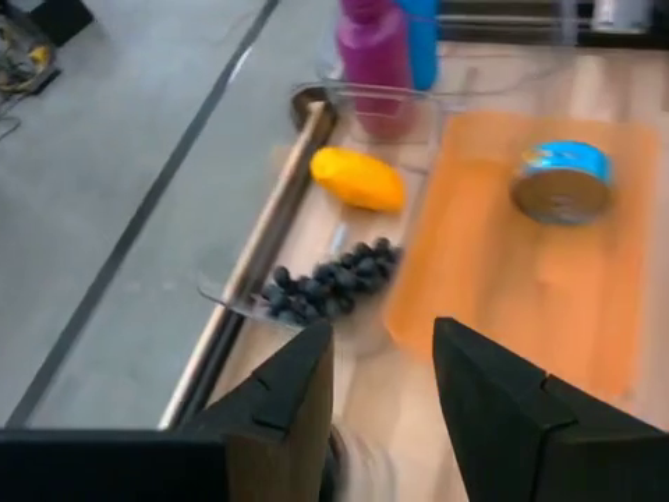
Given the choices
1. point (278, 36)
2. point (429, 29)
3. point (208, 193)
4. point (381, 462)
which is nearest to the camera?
point (381, 462)

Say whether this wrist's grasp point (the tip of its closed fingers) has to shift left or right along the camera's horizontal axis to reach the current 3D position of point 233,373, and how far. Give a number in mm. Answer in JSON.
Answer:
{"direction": "left", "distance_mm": 116}

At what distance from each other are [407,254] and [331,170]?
144mm

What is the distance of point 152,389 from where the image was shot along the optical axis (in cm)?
143.3

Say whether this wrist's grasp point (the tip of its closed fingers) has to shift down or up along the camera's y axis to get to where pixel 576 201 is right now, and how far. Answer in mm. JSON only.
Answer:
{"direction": "up", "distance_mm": 66}

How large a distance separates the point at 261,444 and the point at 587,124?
1.556 ft

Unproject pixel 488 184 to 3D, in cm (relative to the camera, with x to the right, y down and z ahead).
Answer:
(16.8, -7.2, 48.9)

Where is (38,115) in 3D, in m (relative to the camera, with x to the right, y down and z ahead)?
(-1.548, -0.711, 2.385)

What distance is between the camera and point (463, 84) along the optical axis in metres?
0.570

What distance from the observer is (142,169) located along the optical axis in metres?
1.973

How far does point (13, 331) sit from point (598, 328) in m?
1.982

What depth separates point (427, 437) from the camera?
386 mm

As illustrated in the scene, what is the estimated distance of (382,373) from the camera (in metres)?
0.422

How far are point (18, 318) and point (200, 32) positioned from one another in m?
1.627

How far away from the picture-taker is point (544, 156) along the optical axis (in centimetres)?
39.5

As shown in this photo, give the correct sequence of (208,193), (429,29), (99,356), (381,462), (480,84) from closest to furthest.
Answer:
1. (381,462)
2. (429,29)
3. (480,84)
4. (99,356)
5. (208,193)

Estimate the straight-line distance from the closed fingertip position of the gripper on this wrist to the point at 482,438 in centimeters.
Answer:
3.6

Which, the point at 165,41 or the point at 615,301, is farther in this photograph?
the point at 165,41

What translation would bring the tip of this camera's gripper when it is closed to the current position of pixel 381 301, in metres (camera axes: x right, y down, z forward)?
(0.034, 0.031, 0.345)

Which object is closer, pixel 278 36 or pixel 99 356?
pixel 99 356

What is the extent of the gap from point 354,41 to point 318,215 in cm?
18.8

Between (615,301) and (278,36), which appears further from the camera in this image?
(278,36)

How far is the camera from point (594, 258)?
422 millimetres

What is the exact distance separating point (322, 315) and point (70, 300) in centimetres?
163.7

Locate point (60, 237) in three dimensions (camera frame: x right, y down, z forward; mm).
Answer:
(-1144, -55, 1903)

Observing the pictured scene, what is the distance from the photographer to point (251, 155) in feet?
6.004

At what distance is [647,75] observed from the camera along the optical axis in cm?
50.4
